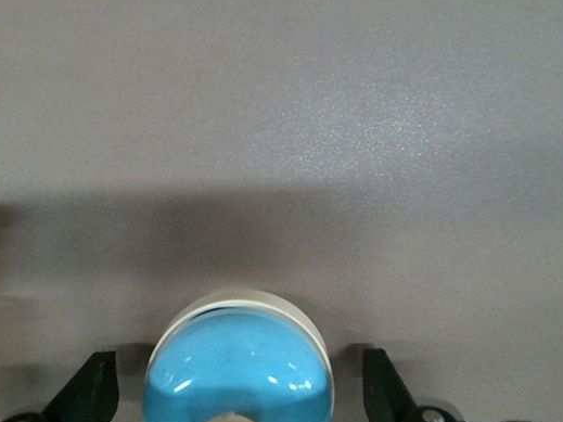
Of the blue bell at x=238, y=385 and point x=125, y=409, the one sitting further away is point x=125, y=409.
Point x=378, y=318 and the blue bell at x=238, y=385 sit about 6 cm from each other.
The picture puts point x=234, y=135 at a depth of 14 cm.
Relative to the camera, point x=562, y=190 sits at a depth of 15 cm.
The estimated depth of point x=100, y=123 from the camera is 14 cm.
